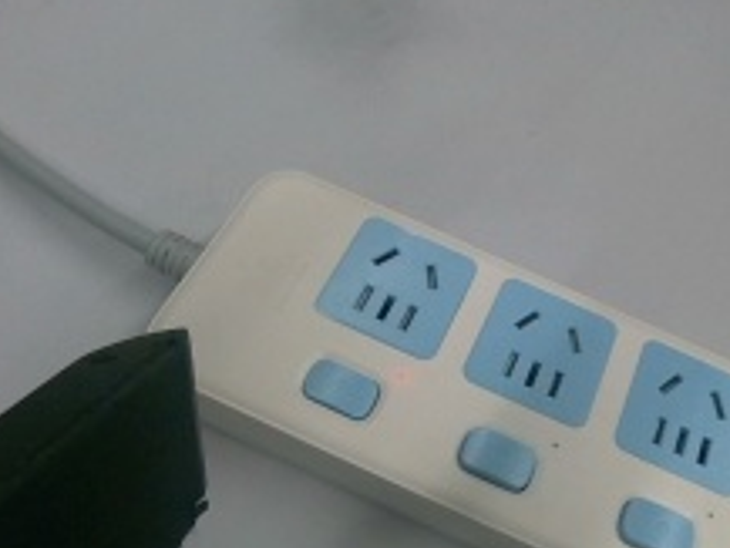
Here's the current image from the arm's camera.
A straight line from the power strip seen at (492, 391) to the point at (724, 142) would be 6.3 inches long.
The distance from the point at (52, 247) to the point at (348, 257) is 3.7 inches.
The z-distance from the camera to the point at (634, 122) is 10.6 inches.
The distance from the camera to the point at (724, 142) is 10.5 inches.
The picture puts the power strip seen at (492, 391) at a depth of 7.2 inches.
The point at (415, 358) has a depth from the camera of 7.3 inches.
